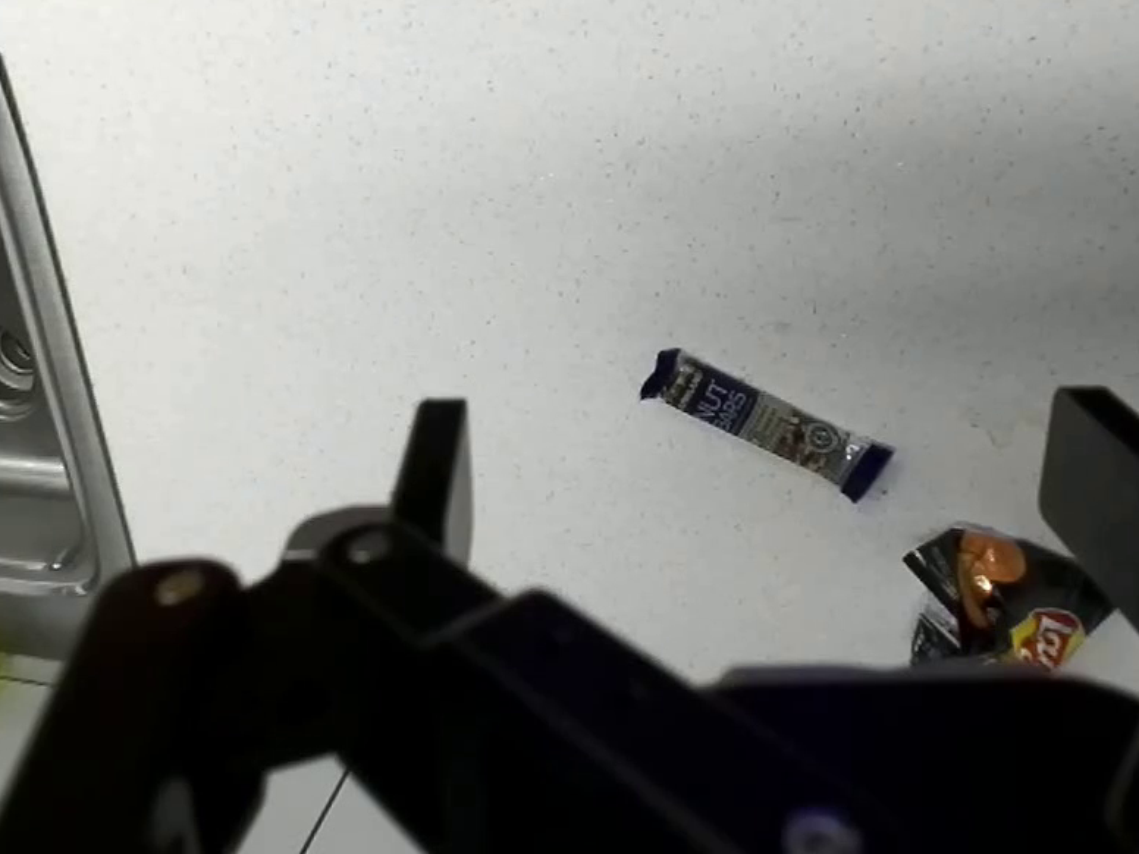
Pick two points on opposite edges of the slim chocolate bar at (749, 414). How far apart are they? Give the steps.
True span ≈ 16.5 cm
Opposite edges: (654, 368), (878, 478)
Apparent span = √((878 − 654)² + (478 − 368)²) = 250 px
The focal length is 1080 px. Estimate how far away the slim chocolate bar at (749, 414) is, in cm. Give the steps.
Distance = focal length × true span ÷ apparent span = 1080 × 16.5 ÷ 250 = 71.3 cm
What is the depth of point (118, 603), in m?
0.11
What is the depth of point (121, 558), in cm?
92.9
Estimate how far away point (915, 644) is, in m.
0.76
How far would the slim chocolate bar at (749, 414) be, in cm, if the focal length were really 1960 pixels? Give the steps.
Distance = focal length × true span ÷ apparent span = 1960 × 16.5 ÷ 250 = 129.4 cm
